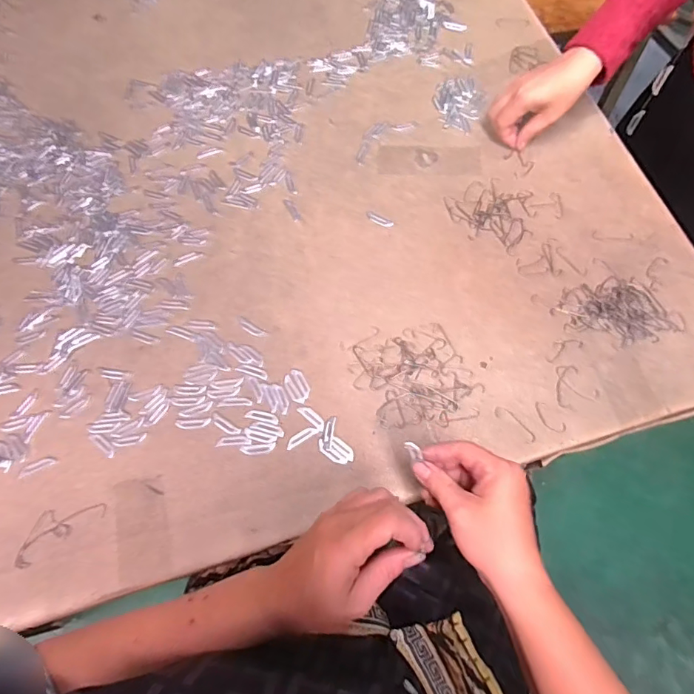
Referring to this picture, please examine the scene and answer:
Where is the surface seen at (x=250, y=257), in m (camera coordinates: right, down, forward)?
(-0.113, -0.104, 0.565)

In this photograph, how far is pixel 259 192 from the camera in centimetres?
61.3

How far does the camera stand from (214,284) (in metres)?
0.56

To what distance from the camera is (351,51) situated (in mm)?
707

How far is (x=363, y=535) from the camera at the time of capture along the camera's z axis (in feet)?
1.05

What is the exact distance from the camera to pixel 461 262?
0.57 metres

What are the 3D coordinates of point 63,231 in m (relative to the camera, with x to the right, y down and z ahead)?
(-0.345, -0.140, 0.590)

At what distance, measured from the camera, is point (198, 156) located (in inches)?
25.11

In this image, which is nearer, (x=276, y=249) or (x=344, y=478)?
(x=344, y=478)

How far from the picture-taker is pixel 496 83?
0.67 meters

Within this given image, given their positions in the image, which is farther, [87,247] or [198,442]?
[87,247]

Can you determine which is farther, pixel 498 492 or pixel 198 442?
pixel 198 442

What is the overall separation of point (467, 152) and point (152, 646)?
61.9cm

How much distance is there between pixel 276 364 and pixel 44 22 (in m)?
0.71

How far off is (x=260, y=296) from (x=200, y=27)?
0.51 meters

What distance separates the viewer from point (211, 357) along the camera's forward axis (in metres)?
0.53

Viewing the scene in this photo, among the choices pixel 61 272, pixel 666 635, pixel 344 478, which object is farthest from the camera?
pixel 666 635

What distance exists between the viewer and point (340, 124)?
65.2cm

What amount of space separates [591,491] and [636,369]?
88.0 centimetres

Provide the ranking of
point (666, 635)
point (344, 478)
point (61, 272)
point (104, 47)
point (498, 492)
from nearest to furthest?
point (498, 492) → point (344, 478) → point (61, 272) → point (104, 47) → point (666, 635)

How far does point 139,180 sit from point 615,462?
4.132ft

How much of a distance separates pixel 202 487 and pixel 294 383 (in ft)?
0.45

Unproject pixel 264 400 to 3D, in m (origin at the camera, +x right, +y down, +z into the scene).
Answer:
(-0.087, 0.056, 0.509)
